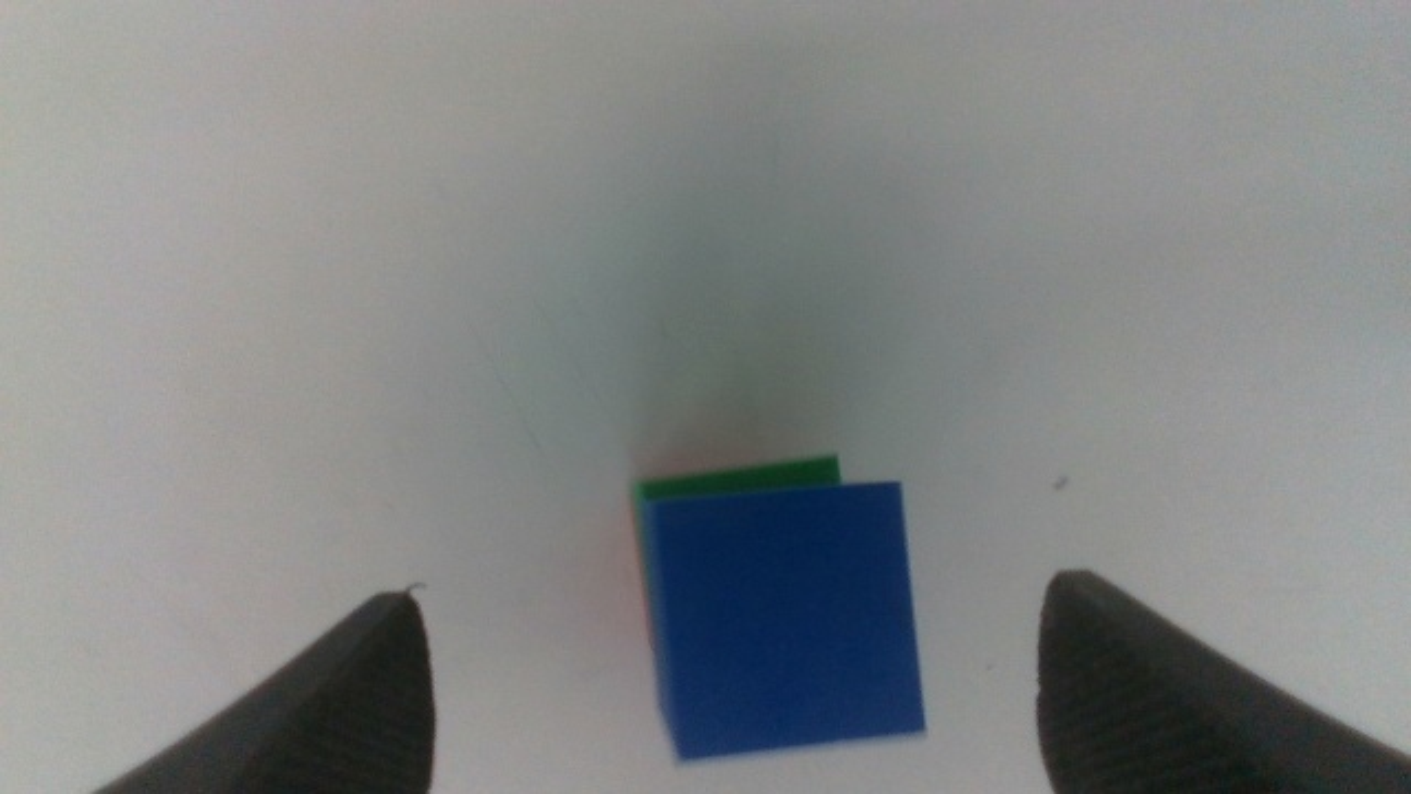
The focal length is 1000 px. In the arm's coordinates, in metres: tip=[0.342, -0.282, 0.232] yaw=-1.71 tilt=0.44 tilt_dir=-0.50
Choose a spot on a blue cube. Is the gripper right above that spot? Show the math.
Blue cube: at (785, 618)
Where the gripper would land: (659, 566)
Error right in the picture ~ 0.026 m
Error up in the picture ~ -0.012 m
Picture right, in the arm's axes = (cos(yaw), sin(yaw)) = (cos(-1.71), sin(-1.71)) = (-0.139, -0.990)
Picture up, in the arm's axes = (-sin(yaw), cos(yaw)) = (0.990, -0.139)
Move = error right * picture right + error up * picture up = 0.026 * (-0.139, -0.990) + (-0.012) * (0.990, -0.139) = (-0.015, -0.024) m
Target = tip + move = (0.342, -0.282) + (-0.015, -0.024) = (0.327, -0.306) m
Distance to move = sqrt((-0.015)**2 + (-0.024)**2) = 0.028 m
Lined up (within 0.02 m)? 0.028 >= 0.02, so no
